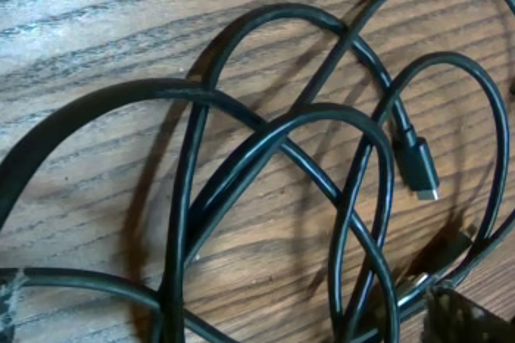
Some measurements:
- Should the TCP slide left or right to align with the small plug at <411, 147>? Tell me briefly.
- To grasp the small plug at <411, 147>, the jaws have to slide right.
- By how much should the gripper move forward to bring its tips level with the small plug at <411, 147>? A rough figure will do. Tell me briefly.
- To be level with the small plug at <411, 147>, the gripper must still advance 10 centimetres.
